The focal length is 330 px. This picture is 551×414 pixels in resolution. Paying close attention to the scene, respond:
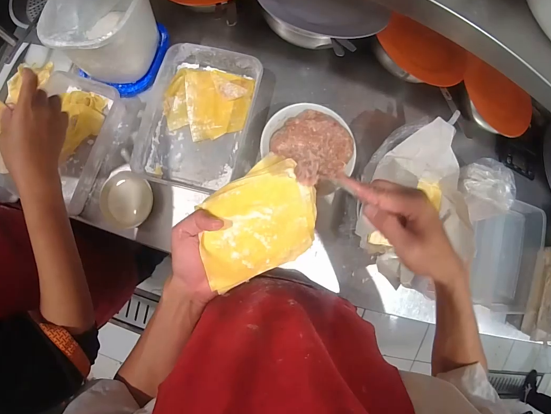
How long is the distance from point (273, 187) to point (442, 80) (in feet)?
1.305

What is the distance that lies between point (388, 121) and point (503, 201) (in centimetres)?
26.0

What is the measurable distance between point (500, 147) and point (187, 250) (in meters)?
0.706

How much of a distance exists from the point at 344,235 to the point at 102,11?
577 millimetres

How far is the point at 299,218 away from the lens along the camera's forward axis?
35.6 cm

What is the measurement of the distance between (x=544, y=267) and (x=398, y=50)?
60.1 cm

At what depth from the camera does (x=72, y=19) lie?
37.9cm

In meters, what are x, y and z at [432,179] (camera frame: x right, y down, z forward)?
(0.267, -0.048, 0.510)

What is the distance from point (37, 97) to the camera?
27.1 centimetres

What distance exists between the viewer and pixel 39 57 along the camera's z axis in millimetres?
489

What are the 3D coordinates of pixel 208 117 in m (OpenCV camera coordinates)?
(-0.112, -0.153, 0.536)

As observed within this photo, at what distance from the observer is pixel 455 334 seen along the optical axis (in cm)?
31.4

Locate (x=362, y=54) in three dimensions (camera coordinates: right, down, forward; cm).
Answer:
(19.1, -33.0, 64.0)

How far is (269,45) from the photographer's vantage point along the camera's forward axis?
2.086 ft

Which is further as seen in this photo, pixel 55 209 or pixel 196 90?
pixel 196 90

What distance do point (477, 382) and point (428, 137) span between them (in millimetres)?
357

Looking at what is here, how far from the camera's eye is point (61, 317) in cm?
29.4

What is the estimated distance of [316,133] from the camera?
0.504 metres

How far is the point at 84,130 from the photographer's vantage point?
498 mm
